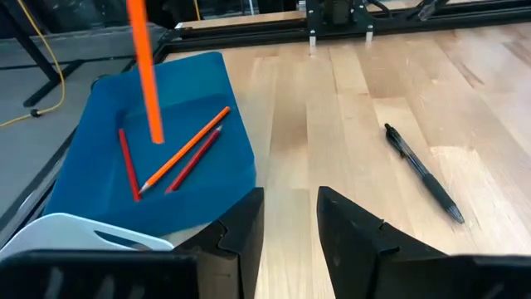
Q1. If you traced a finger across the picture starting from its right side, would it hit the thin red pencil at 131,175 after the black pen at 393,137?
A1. yes

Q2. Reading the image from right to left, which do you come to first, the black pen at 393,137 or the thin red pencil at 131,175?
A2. the black pen

